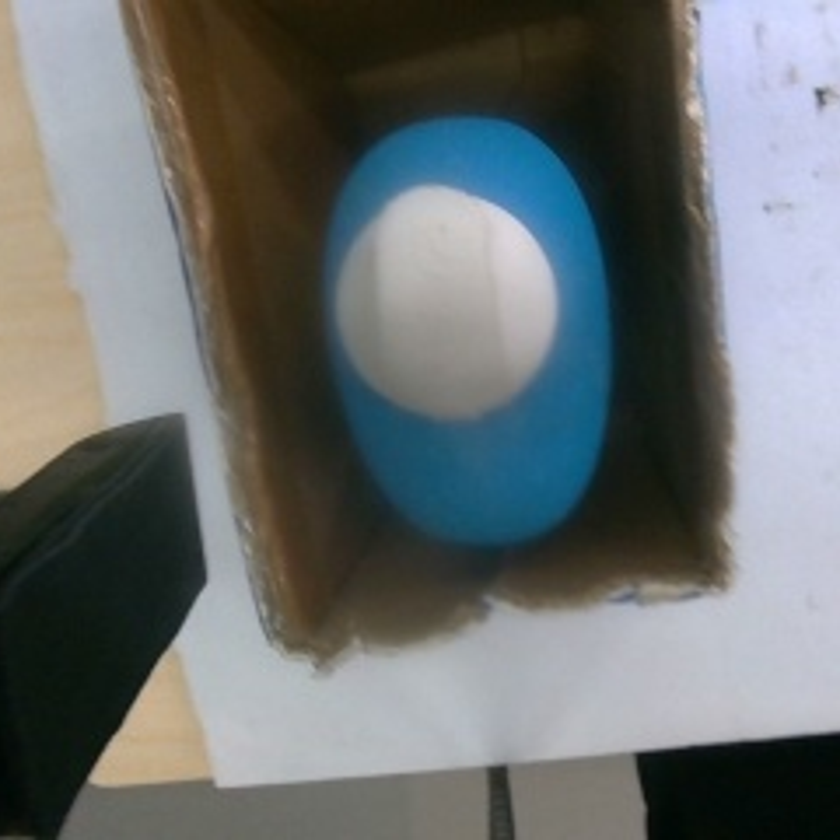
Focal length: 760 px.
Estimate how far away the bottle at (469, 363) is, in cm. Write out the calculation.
True size ~ 8.2 cm
Edge pixels: (469, 117), (469, 544)
Apparent size = 544 - 117 = 427 px
Depth = focal length * true size / apparent size = 760 * 8.2 / 427 = 14.6 cm
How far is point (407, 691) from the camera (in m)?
0.337
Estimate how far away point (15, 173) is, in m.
0.328
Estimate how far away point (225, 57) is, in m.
0.168
